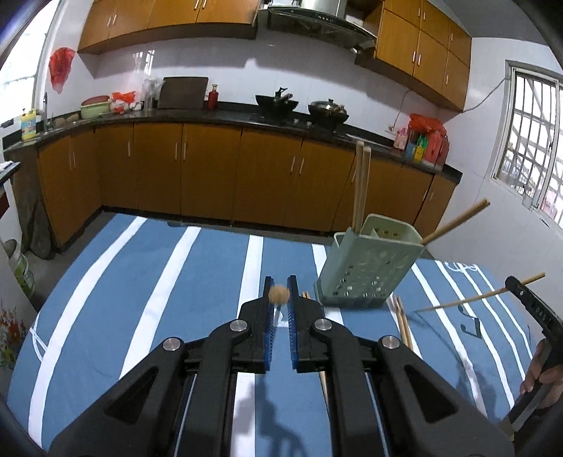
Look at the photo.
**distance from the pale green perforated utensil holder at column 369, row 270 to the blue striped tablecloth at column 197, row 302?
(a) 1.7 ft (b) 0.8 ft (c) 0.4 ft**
(b) 0.8 ft

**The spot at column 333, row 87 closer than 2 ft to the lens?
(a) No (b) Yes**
(a) No

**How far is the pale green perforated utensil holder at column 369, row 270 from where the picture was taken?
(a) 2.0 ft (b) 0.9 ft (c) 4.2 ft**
(b) 0.9 ft

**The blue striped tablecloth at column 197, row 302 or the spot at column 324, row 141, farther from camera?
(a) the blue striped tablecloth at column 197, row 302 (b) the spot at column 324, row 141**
(b) the spot at column 324, row 141

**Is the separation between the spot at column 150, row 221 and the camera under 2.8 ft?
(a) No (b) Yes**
(b) Yes

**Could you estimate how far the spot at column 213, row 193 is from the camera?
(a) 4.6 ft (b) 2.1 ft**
(a) 4.6 ft

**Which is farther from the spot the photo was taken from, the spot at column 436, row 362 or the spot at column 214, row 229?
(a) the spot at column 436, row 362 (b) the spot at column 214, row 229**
(b) the spot at column 214, row 229

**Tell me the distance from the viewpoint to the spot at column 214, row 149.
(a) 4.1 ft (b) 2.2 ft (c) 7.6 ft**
(a) 4.1 ft

